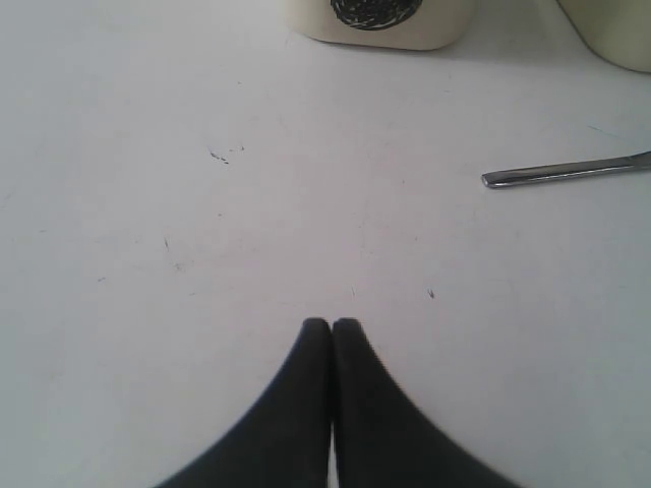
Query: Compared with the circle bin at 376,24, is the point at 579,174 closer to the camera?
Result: Yes
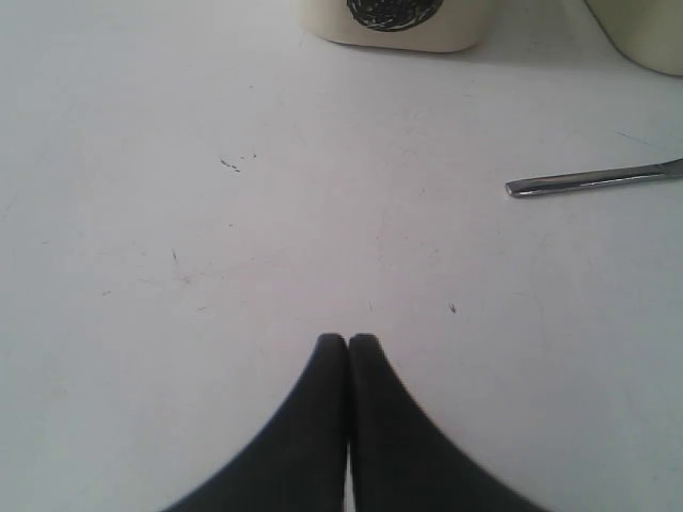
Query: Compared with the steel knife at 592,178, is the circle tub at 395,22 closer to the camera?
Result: No
